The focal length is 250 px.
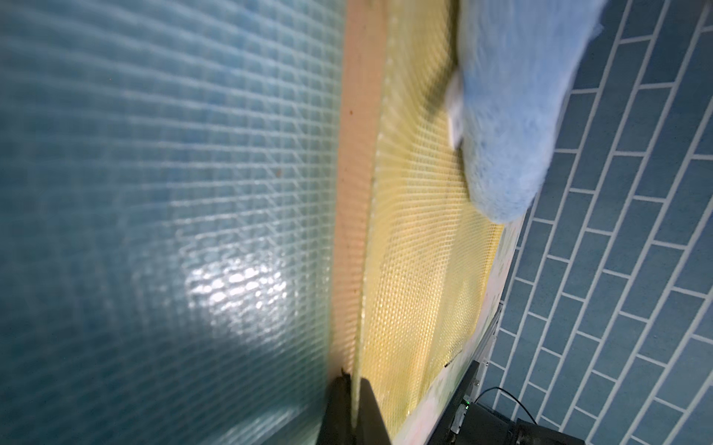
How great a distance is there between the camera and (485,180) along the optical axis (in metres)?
0.112

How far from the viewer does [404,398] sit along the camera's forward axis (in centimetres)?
15.1

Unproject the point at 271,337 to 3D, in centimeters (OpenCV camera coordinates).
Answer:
(-1.9, 2.3, 6.0)

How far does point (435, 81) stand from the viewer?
7.7 centimetres

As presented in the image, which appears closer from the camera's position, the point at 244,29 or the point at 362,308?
the point at 244,29

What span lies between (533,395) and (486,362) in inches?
4.21

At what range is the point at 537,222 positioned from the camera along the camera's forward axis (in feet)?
1.687

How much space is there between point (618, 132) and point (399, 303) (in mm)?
571

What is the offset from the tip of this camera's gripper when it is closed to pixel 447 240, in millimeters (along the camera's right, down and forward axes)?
(51, -47, 36)

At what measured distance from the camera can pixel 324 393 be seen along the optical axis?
0.279ft

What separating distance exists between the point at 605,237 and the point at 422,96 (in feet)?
1.904

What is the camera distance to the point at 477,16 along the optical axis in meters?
0.070

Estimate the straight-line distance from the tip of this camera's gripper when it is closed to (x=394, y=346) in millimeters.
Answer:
31

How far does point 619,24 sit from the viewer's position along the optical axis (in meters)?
0.404

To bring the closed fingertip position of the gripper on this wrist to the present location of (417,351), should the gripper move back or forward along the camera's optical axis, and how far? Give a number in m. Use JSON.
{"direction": "forward", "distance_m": 0.049}

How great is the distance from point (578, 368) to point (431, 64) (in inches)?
26.53

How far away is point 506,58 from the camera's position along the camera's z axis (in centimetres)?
7.2

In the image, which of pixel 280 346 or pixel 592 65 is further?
pixel 592 65

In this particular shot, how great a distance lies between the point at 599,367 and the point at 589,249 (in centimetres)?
21.2

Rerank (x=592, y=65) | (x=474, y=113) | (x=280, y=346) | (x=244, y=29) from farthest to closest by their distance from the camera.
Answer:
(x=592, y=65) > (x=474, y=113) > (x=280, y=346) > (x=244, y=29)

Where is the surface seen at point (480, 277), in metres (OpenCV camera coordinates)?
(0.129, 0.041, 0.245)

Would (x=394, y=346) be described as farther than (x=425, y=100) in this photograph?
Yes

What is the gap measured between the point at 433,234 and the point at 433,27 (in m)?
0.071

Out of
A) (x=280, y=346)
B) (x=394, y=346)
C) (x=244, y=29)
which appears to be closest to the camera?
(x=244, y=29)

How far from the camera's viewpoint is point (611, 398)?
46.8 cm

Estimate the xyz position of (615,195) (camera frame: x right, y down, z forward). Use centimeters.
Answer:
(46.5, -6.4, 43.6)

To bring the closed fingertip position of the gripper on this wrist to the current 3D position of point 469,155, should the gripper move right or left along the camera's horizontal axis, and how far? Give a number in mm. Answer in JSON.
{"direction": "right", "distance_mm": 50}
